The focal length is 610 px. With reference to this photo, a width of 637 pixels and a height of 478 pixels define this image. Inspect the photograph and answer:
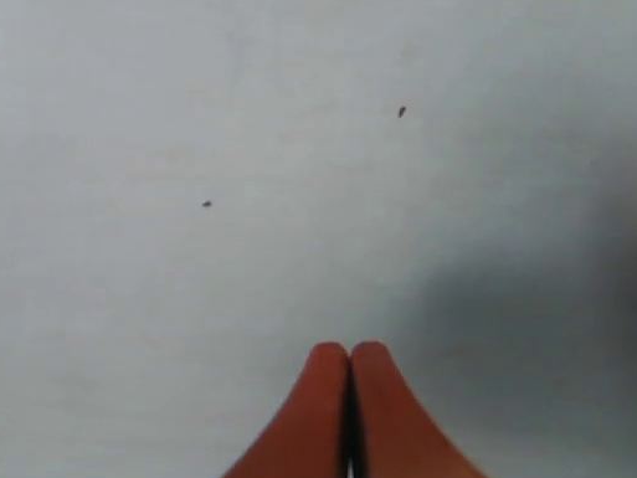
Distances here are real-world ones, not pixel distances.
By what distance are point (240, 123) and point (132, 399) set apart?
8.8 centimetres

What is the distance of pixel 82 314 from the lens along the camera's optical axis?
0.573ft

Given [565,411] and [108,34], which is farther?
[565,411]

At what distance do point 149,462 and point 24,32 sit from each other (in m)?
0.127

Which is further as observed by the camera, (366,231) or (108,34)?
(366,231)

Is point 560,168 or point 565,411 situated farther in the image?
point 565,411

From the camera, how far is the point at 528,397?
0.725 feet

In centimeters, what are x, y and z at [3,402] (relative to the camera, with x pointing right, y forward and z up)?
(-8.8, 17.7, -4.6)

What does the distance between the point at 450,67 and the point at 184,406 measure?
0.130 metres

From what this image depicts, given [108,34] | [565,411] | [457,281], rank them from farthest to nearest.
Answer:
[565,411] → [457,281] → [108,34]

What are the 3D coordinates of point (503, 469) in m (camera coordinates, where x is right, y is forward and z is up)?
(0.069, 0.228, -0.086)

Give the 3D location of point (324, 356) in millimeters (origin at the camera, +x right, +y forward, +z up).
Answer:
(1, 109, -21)

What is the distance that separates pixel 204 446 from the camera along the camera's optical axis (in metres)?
0.196

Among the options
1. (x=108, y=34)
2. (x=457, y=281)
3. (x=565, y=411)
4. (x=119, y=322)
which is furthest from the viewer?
(x=565, y=411)

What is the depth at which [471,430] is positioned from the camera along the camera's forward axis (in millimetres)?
219

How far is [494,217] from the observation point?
0.197m

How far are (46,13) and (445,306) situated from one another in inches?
5.59

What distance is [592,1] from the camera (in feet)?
0.604

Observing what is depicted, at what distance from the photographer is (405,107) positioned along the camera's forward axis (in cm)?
18.0

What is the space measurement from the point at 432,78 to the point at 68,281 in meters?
0.118

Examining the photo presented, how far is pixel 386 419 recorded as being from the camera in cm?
8.7

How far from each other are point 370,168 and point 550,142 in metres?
0.061

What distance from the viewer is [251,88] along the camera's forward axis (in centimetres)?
16.8
